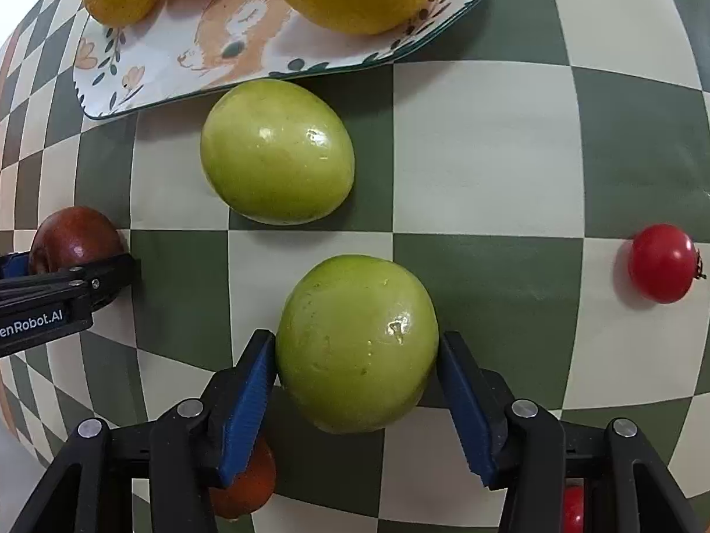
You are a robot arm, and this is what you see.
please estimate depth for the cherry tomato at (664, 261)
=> 0.096 m
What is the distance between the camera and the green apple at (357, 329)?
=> 0.094 m
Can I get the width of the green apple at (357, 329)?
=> 0.049 m
